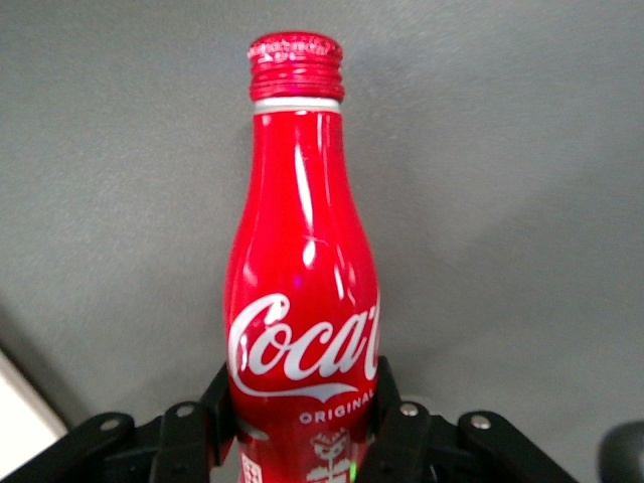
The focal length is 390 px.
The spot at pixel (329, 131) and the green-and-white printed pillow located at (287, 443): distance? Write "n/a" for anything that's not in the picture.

n/a

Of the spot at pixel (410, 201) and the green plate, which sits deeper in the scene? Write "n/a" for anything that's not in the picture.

n/a

